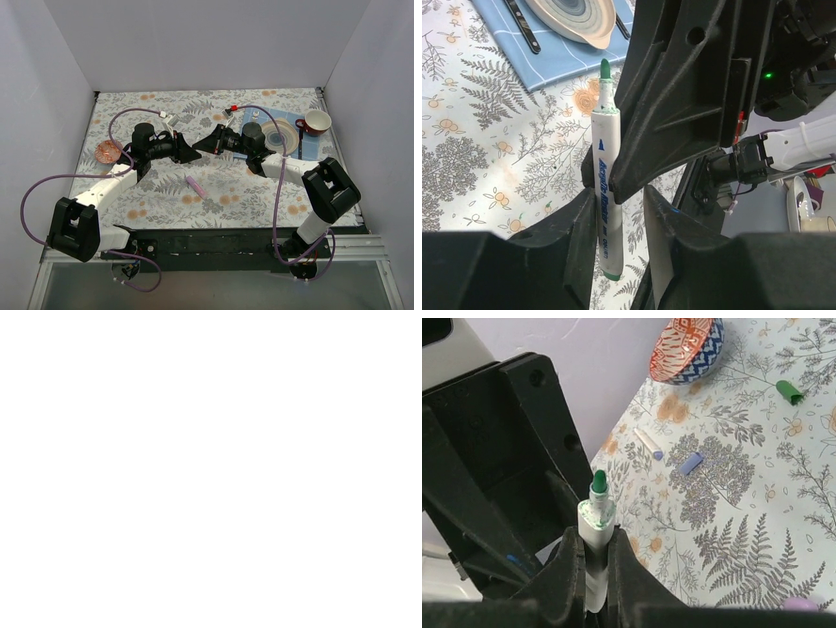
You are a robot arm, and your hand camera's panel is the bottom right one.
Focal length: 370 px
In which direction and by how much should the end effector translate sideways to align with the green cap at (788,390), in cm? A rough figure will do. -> right: 18 centimetres
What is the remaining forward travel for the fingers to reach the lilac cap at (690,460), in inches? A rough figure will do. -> 9 inches
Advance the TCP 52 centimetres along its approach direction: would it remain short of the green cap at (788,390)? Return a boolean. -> false
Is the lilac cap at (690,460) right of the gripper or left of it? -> right
